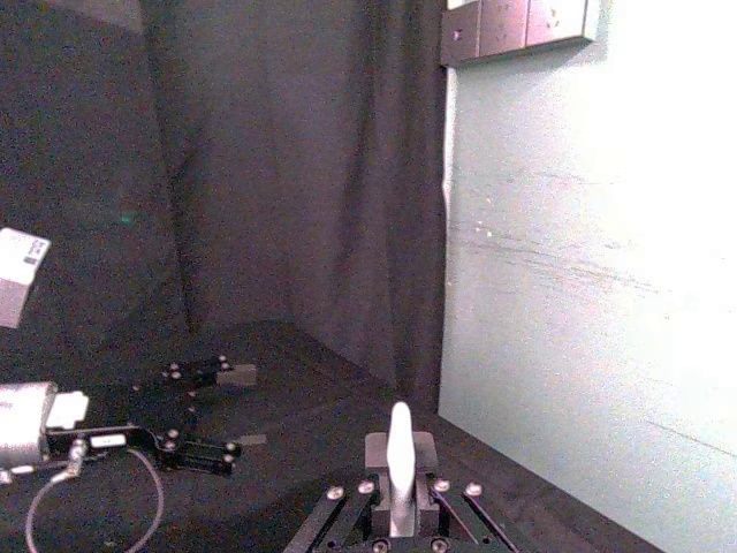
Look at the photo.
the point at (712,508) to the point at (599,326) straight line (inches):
10.7
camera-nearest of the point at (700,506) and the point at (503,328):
point at (700,506)
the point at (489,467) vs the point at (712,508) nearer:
point at (489,467)
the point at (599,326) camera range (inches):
27.0
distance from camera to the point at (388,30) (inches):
30.7
